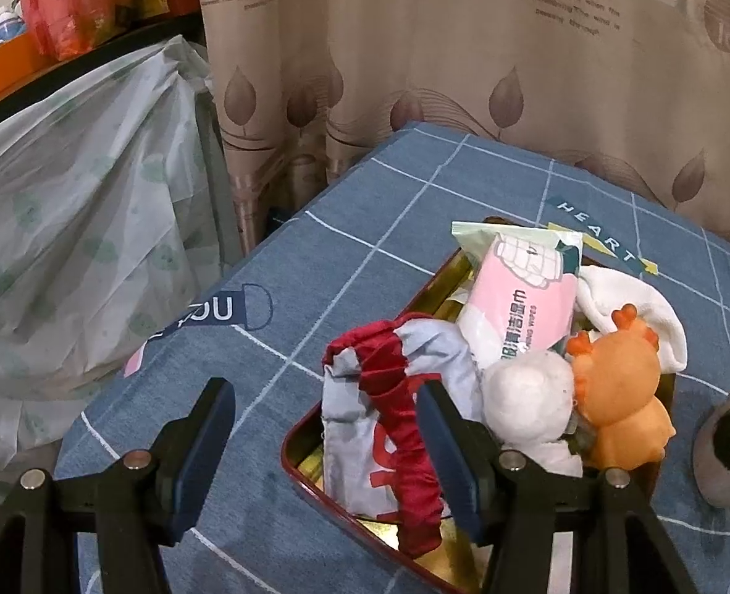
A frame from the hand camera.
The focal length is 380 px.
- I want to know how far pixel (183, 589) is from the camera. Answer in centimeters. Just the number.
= 14.0
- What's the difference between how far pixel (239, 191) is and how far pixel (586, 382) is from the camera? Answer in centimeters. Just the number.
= 45.2
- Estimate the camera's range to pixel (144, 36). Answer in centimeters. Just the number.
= 44.7
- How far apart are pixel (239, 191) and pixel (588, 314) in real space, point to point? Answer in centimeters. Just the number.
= 56.9
